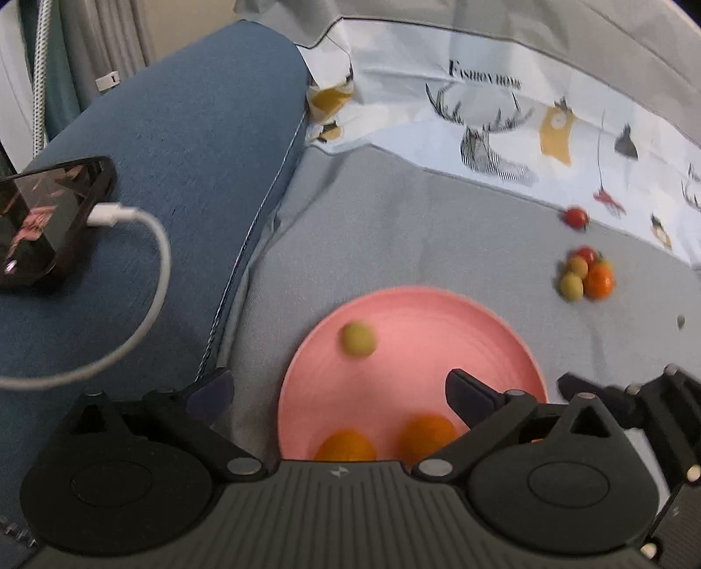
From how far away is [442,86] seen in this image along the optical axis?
1.417 ft

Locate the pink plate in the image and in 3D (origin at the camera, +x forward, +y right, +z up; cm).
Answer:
[521, 345], at (23.0, 14.2, -4.2)

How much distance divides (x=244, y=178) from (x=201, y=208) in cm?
7.0

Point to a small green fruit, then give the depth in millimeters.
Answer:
(358,339), 234 millimeters

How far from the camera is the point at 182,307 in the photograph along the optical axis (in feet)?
0.566

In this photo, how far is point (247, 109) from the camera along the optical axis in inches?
9.64

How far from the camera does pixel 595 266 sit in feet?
0.945

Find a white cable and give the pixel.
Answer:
(166, 265)

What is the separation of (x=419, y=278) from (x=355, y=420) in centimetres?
14.4

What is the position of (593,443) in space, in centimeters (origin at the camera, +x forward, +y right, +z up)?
(5.5, 6.1, -3.7)

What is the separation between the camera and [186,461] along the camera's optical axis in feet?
0.188

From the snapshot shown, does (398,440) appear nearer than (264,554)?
No

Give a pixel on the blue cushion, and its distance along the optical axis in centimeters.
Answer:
[197, 153], 18.9 centimeters

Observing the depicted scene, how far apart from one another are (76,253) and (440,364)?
0.794ft

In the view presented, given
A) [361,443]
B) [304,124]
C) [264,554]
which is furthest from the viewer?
[304,124]

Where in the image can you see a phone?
(44, 218)

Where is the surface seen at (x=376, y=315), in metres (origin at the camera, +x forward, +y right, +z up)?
(0.252, 0.026, -0.018)

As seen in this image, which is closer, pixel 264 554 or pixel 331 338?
pixel 264 554

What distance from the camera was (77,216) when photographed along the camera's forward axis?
10.0cm

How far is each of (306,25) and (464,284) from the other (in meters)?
0.410

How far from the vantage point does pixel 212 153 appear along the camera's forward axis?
201mm

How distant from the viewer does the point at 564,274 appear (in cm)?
30.6
